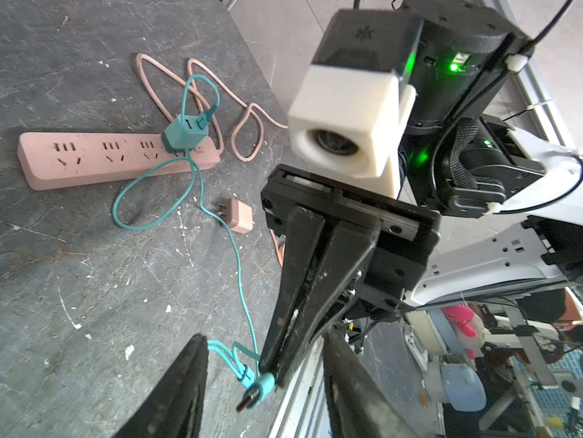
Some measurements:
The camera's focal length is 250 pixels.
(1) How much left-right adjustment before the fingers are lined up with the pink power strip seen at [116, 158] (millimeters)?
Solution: Left: 160mm.
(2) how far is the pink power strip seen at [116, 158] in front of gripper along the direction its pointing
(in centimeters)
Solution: Approximately 20.1cm.
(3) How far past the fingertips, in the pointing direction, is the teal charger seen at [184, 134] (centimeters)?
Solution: Approximately 24.4cm.
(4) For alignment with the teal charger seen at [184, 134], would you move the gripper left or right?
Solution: Left.
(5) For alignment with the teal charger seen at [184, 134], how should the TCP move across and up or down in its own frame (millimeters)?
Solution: Left: 96mm, then up: 23mm.
